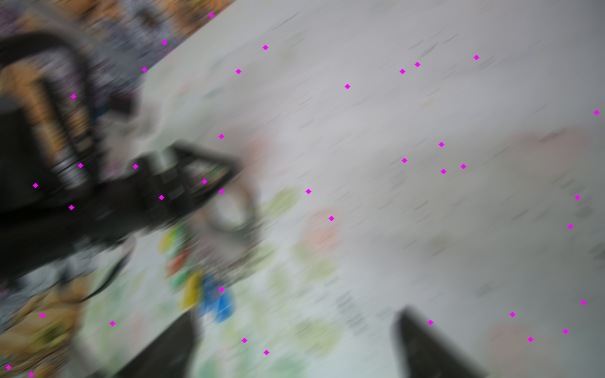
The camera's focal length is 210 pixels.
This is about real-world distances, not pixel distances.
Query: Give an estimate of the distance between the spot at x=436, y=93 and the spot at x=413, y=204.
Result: Taking depth into account, the spot at x=436, y=93 and the spot at x=413, y=204 are 3.8 inches apart.
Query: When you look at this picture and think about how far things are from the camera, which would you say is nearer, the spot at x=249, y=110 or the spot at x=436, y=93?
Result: Between the spot at x=436, y=93 and the spot at x=249, y=110, the nearer to the camera turns out to be the spot at x=436, y=93.
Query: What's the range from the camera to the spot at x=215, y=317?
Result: The distance from the camera to the spot at x=215, y=317 comes out to 11.0 inches.
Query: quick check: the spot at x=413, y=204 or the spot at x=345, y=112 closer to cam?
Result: Between the spot at x=413, y=204 and the spot at x=345, y=112, the lens is nearest to the spot at x=413, y=204.
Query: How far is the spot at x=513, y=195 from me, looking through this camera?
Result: In this image, the depth of the spot at x=513, y=195 is roughly 5.8 inches.
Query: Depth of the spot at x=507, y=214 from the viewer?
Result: The range from the camera to the spot at x=507, y=214 is 5.8 inches.
